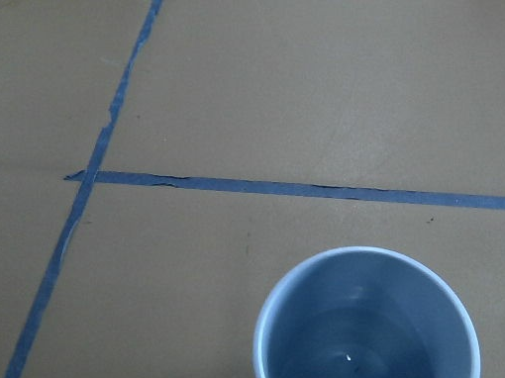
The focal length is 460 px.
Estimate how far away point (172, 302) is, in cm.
28.3
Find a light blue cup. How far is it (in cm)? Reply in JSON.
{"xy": [366, 350], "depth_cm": 24.6}
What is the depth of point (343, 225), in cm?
30.5
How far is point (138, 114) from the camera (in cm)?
35.7
